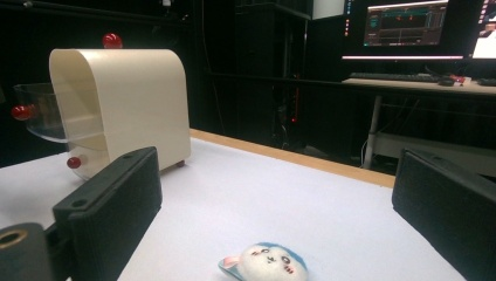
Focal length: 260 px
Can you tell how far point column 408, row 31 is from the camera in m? It's 1.417 meters away.
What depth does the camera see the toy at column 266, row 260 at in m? Around 0.231 meters.
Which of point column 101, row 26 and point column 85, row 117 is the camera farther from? Point column 101, row 26 is the farther one.
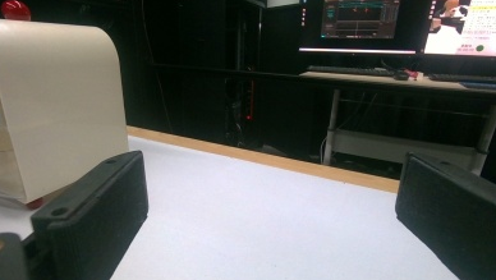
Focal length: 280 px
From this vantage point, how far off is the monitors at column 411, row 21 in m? Somewhere near 1.446 meters.
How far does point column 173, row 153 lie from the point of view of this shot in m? It's about 0.525 meters away.
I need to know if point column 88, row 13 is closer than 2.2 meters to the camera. yes
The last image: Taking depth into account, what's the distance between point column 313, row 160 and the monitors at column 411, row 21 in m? Straight line: 1.054 meters.
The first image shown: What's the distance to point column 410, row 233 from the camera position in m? That's 0.315 meters.
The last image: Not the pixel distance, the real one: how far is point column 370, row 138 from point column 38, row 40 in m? 1.792 meters
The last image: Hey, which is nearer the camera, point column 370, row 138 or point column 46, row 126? Pretty sure it's point column 46, row 126.
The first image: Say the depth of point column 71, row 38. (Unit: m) About 1.117 meters from the camera.
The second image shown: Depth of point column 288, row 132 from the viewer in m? It's roughly 2.160 meters from the lens.
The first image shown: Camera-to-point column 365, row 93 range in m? About 1.121 meters from the camera.
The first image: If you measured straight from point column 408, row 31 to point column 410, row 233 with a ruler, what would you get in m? Just about 1.496 meters.
